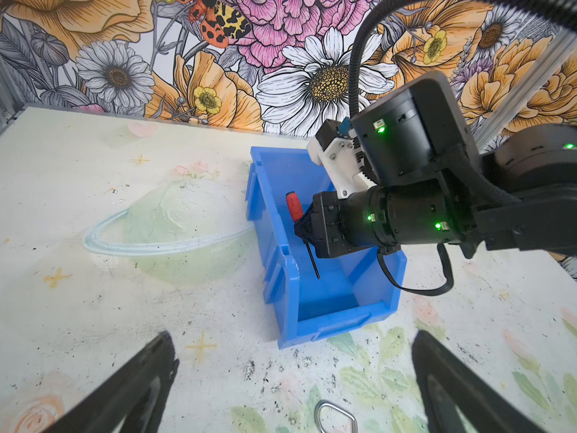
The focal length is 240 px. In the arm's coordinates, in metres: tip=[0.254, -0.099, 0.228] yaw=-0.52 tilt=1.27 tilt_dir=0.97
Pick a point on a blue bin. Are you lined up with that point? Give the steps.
Blue bin: at (323, 307)
Where the gripper would land if lowered straight down: (238, 425)
Gap right in the image ≈ 0.100 m
Gap up in the image ≈ 0.123 m
Image right, in the arm's axes = (cos(yaw), sin(yaw)) = (cos(-0.52), sin(-0.52)) = (0.868, -0.497)
Image up, in the arm's axes = (-sin(yaw), cos(yaw)) = (0.497, 0.868)
Move = gap right × image right + gap up × image up = 0.100 × (0.868, -0.497) + 0.123 × (0.497, 0.868) = (0.148, 0.057) m
Target = tip + move = (0.254, -0.099) + (0.148, 0.057) = (0.402, -0.042) m
Length of the move = √(0.148² + 0.057²) = 0.159 m
Lined up (within 0.02 m)? 0.159 ≥ 0.02, so no
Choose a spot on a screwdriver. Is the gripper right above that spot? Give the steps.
Screwdriver: at (292, 199)
Where the gripper would land if lowered straight down: (238, 425)
Gap right in the image ≈ 0.027 m
Gap up in the image ≈ 0.201 m
Image right, in the arm's axes = (cos(yaw), sin(yaw)) = (cos(-0.52), sin(-0.52)) = (0.868, -0.497)
Image up, in the arm's axes = (-sin(yaw), cos(yaw)) = (0.497, 0.868)
Move = gap right × image right + gap up × image up = 0.027 × (0.868, -0.497) + 0.201 × (0.497, 0.868) = (0.123, 0.161) m
Target = tip + move = (0.254, -0.099) + (0.123, 0.161) = (0.377, 0.062) m
Length of the move = √(0.123² + 0.161²) = 0.203 m
Lined up (within 0.02 m)? 0.203 ≥ 0.02, so no
